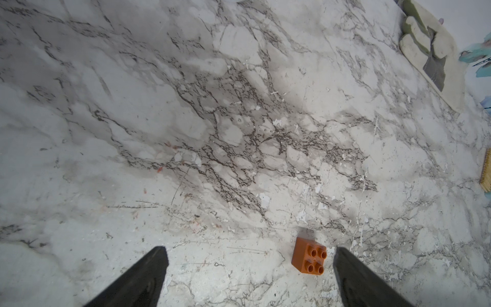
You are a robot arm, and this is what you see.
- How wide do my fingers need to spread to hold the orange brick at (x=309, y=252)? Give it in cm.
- I'd put it at 3.6 cm.
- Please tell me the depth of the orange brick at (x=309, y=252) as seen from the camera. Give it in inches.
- 7.7 in, roughly.
